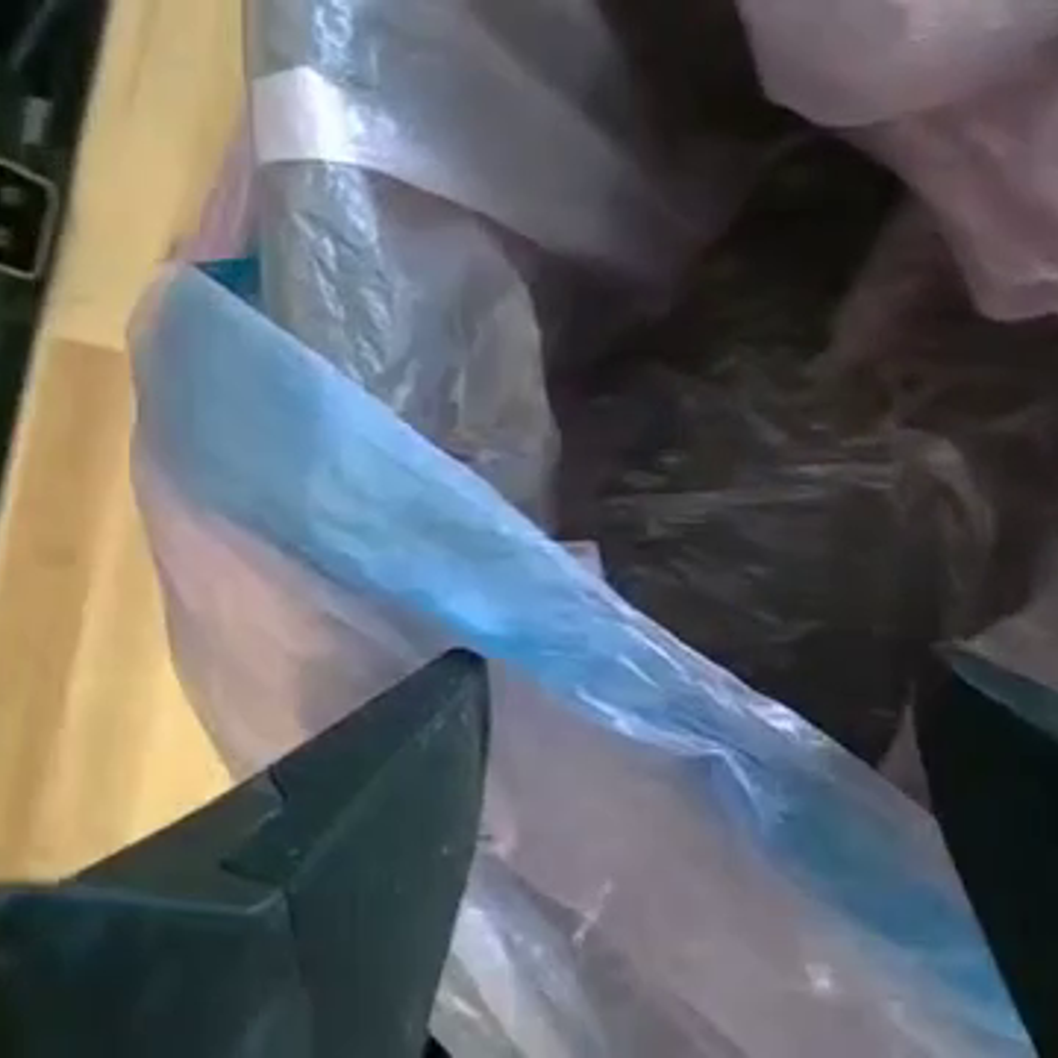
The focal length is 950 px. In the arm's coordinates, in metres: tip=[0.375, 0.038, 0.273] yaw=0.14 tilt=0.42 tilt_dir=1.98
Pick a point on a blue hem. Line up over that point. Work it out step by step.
Blue hem: at (539, 662)
Where the gripper would land: (714, 692)
Error right in the image ≈ -0.019 m
Error up in the image ≈ 0.004 m
Image right, in the arm's axes = (cos(yaw), sin(yaw)) = (cos(0.14), sin(0.14)) = (0.990, 0.140)
Image up, in the arm's axes = (-sin(yaw), cos(yaw)) = (-0.140, 0.990)
Move = error right * image right + error up * image up = -0.019 * (0.990, 0.140) + 0.004 * (-0.140, 0.990) = (-0.019, 0.001) m
Target = tip + move = (0.375, 0.038) + (-0.019, 0.001) = (0.356, 0.039) m
Length of the move = sqrt((-0.019)^2 + 0.001^2) = 0.019 m
Lined up already (within 0.02 m)? 0.019 < 0.02, so yes
